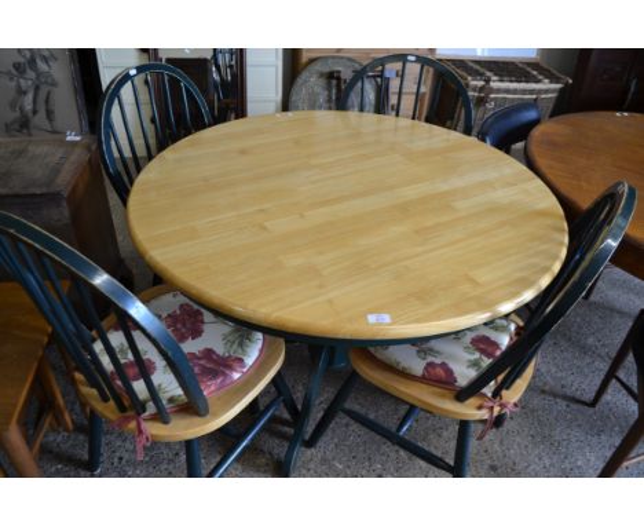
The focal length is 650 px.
> Where along the depth axis is the cushion tie at [139, 431], counting from the camera?
4 feet
> I need the actual distance from the stick back chair at [485, 347] to the spot at [33, 236], not the on-screen one.
3 feet
> Pick the farther one: the stick back chair at [485, 347] or the dark blue chair frame at [527, 344].
the stick back chair
> Q: distance between the dark blue chair frame at [527, 344] and the spot at [443, 236]?
1 foot
> Find the real distance, not the image one, between the wooden dining table at [346, 232] and the cushion tie at [139, 431].
2 feet
> Looking at this photo, would you say the spot at [526, 248] is nearer to the camera than the spot at [33, 236]?
nope
